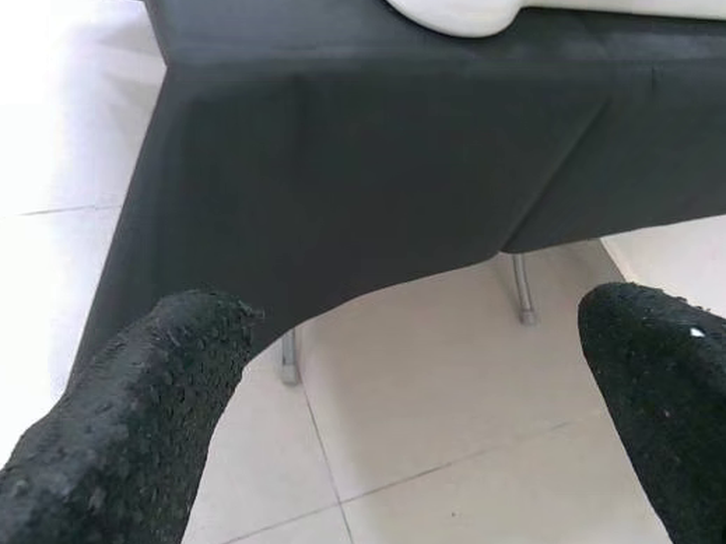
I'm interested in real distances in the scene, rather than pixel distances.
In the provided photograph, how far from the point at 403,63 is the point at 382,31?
0.059ft

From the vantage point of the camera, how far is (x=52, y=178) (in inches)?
38.48

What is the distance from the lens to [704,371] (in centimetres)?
6.9

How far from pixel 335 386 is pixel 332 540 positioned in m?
0.228

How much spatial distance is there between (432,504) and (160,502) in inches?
34.56

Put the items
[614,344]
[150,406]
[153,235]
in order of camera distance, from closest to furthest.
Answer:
1. [150,406]
2. [614,344]
3. [153,235]

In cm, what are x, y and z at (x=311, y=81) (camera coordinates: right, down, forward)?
(-2.0, -7.5, 22.5)

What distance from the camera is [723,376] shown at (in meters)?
0.067

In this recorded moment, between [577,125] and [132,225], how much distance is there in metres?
0.231

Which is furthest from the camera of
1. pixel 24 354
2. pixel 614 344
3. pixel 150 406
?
pixel 24 354

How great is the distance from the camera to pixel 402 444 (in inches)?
35.89

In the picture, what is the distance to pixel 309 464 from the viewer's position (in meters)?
0.851

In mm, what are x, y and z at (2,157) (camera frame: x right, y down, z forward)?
(-615, -195, 969)

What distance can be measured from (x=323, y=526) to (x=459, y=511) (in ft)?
0.703

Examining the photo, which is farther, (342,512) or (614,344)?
(342,512)

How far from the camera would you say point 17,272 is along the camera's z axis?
0.877 m

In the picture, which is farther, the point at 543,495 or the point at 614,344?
the point at 543,495

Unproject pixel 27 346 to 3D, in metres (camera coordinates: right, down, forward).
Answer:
(-0.485, 0.107, 0.826)

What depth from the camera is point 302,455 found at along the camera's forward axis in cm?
85.6

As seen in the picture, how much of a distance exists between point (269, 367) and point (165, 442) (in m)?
0.865

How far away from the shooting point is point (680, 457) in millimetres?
73

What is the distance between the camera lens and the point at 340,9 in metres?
0.241

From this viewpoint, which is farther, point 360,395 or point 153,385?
point 360,395
